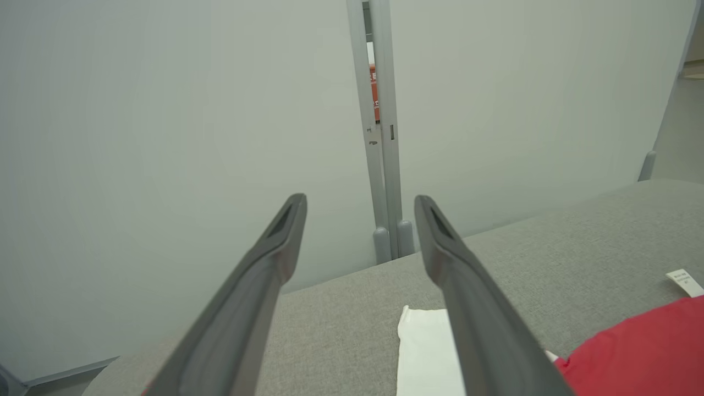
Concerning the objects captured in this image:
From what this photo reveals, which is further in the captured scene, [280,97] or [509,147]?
[509,147]

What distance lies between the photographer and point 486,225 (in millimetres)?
785

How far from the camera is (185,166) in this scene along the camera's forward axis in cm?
52.0

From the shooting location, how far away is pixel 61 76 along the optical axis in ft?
1.354

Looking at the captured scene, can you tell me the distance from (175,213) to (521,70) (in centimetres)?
83.7

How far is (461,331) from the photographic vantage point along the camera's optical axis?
0.065 meters

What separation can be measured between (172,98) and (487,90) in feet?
2.149

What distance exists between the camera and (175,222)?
556 millimetres

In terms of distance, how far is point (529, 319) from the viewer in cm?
28.1

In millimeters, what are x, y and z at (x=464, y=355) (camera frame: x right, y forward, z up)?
(27, 63, -40)

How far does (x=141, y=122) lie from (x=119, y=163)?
9.3cm

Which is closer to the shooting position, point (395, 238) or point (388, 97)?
point (388, 97)

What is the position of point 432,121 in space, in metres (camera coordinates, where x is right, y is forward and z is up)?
(0.181, 0.614, 0.159)

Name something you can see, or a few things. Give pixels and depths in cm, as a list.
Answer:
- sleeve (425, 352): 25.8 cm

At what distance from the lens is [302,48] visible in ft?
1.621

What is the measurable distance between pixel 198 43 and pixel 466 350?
0.566 meters

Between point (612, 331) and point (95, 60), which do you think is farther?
point (95, 60)

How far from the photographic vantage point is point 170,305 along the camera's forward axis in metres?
0.626
